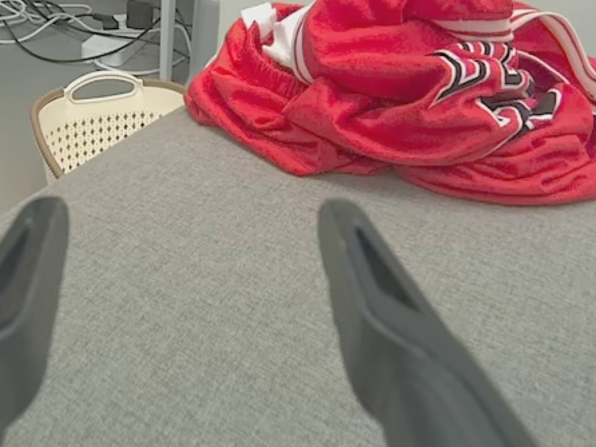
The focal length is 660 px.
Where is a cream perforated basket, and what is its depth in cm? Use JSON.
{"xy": [82, 123], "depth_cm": 97.1}
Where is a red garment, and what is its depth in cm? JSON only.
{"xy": [432, 80], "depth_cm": 31.8}
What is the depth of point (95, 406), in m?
0.249
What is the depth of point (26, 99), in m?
1.304
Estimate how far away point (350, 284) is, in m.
0.085
